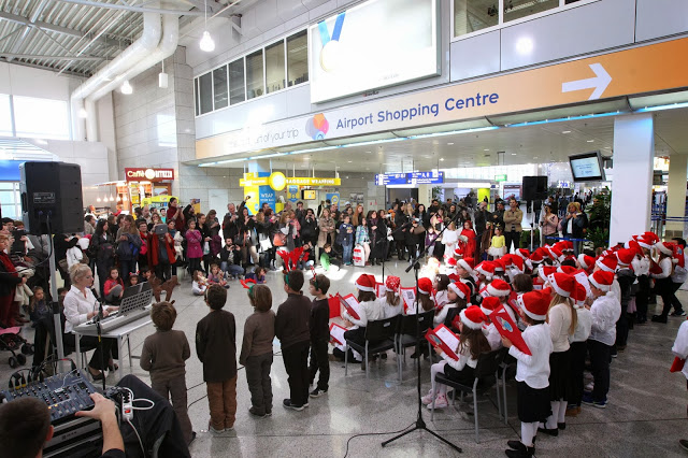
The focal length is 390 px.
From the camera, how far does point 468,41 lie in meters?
8.23

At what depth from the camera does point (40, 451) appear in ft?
4.22

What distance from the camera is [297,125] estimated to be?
39.3ft

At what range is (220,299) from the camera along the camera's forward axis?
339 cm

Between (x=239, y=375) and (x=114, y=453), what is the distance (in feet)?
11.3

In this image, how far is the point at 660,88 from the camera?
608 cm

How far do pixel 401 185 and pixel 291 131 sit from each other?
5.33 m

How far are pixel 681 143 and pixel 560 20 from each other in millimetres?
7966

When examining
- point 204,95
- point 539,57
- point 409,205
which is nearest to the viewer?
point 539,57

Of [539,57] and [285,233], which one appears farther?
[285,233]

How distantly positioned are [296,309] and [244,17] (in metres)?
12.7

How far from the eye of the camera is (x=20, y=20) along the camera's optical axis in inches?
475

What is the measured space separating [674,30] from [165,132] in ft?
55.1

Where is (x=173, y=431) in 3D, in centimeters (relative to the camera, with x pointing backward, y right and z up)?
(-158, -70, -83)

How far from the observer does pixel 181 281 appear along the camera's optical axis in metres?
9.98

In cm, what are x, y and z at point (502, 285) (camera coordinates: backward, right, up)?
(-390, 160, -57)

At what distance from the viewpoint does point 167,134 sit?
54.4ft

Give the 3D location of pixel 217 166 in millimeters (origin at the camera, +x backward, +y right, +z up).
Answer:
(-17781, -5821, 2898)

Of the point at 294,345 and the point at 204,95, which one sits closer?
the point at 294,345

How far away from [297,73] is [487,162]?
11.0m

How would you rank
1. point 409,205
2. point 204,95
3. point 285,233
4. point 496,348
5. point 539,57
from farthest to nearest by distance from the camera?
point 204,95, point 409,205, point 285,233, point 539,57, point 496,348

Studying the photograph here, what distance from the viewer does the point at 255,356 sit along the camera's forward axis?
3625mm

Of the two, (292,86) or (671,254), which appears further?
(292,86)
